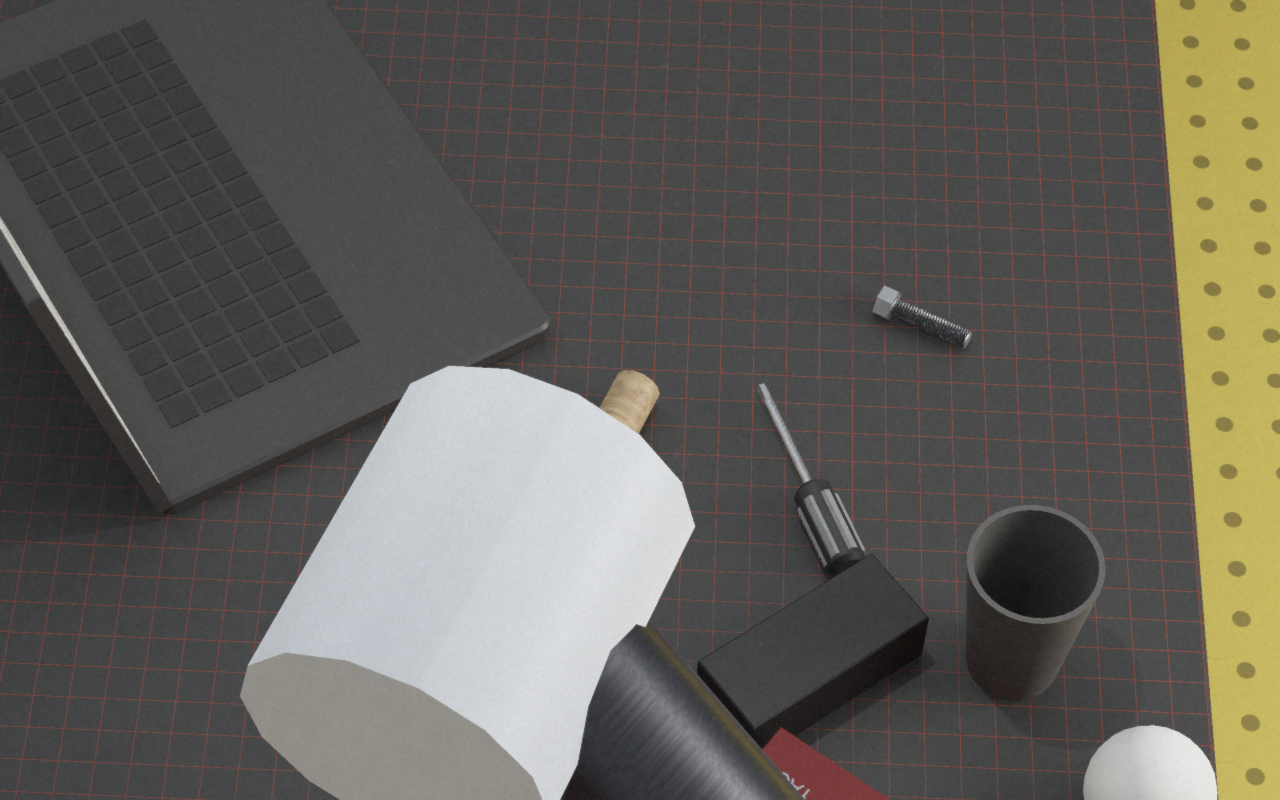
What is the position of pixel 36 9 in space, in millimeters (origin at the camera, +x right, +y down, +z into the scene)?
(-349, -226, 1712)

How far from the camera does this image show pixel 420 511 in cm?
88.9

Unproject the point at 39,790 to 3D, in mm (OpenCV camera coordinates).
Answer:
(-293, 190, 1445)

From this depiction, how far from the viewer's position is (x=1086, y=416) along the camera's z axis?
1.58 m

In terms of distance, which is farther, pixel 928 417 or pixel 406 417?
pixel 928 417

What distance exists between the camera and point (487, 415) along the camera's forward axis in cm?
90.8

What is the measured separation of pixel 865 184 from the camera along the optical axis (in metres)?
1.67

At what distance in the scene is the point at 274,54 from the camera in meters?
1.70

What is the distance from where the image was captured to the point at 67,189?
163.7cm

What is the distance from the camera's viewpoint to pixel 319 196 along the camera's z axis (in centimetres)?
163.9

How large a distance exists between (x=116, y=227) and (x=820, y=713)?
1.568 ft

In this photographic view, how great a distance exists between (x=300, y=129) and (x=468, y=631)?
0.84 meters

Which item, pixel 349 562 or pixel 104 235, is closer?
pixel 349 562

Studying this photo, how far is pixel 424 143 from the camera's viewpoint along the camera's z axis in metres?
1.66

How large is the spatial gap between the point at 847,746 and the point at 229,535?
33.6 cm

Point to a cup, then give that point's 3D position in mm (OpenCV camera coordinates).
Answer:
(1028, 582), at (194, 91, 1478)

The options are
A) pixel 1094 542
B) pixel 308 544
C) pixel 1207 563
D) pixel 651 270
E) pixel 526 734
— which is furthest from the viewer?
pixel 1207 563

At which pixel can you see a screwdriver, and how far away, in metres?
(819,506), 1.521 metres

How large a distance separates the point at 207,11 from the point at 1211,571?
0.95 m
